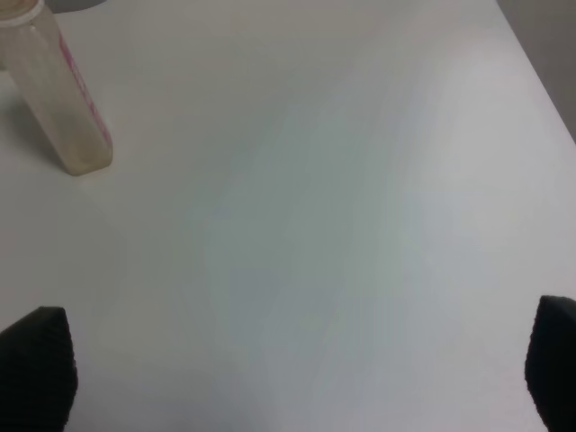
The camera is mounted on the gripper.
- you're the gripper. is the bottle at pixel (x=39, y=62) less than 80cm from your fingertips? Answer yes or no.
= Yes
